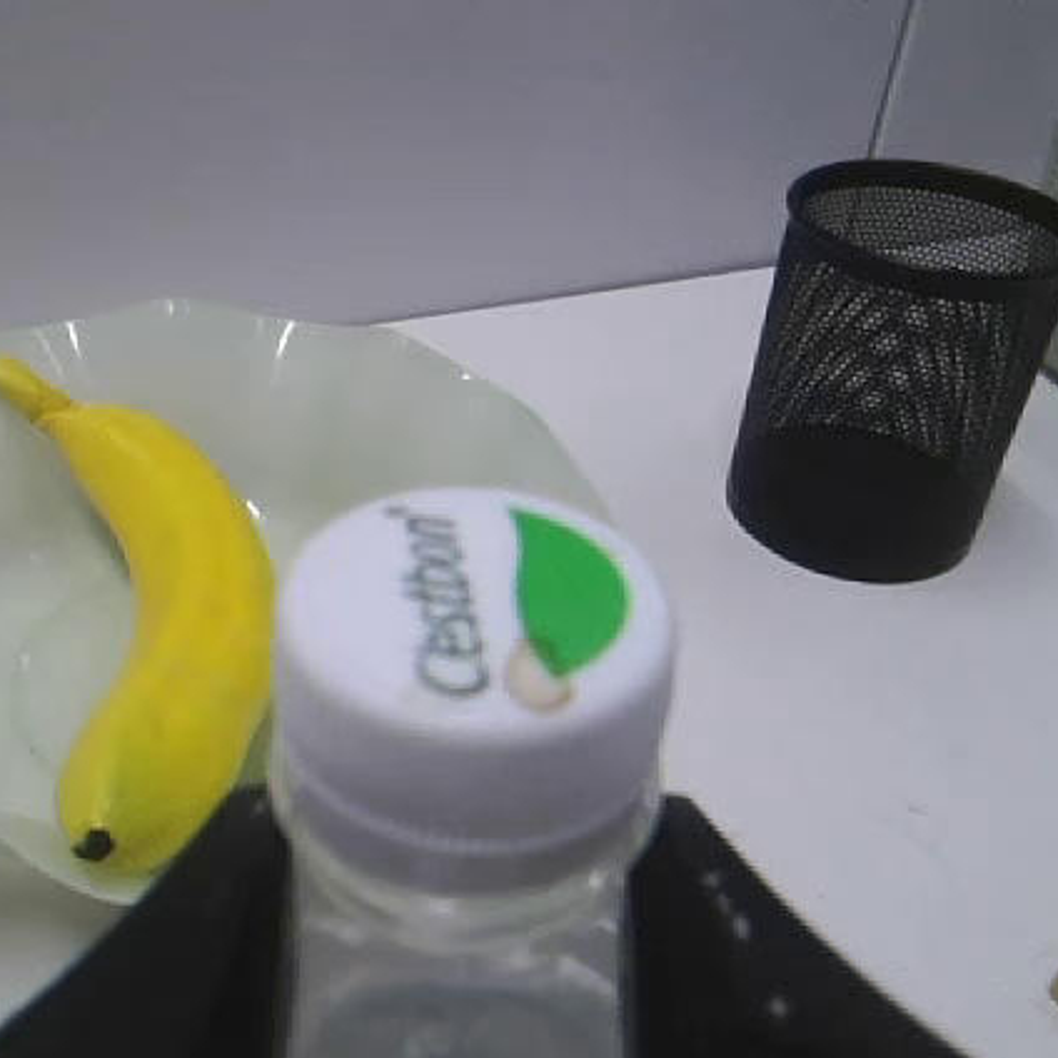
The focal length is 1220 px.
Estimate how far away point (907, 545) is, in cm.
35.8
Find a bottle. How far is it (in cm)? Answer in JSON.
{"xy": [475, 637], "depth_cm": 8.7}
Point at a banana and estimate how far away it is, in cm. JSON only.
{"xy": [148, 767], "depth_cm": 22.9}
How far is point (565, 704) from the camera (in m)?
0.082
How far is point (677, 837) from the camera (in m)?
0.105
